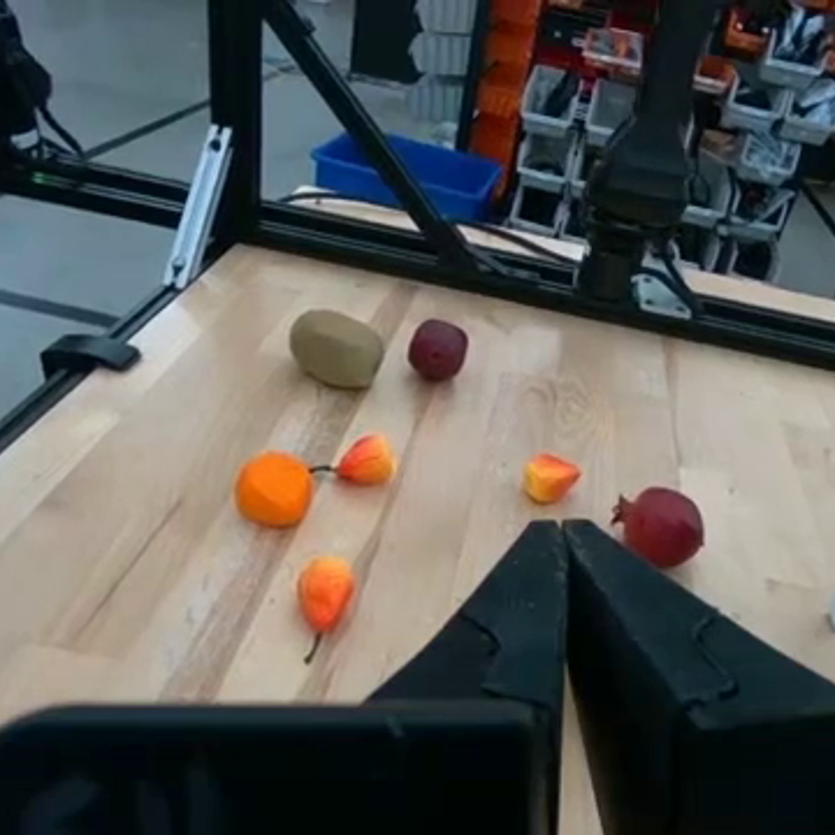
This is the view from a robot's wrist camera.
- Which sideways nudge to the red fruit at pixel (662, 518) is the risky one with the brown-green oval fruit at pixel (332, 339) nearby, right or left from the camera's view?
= left
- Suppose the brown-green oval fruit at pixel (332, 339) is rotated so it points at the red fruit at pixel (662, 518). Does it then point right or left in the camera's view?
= right
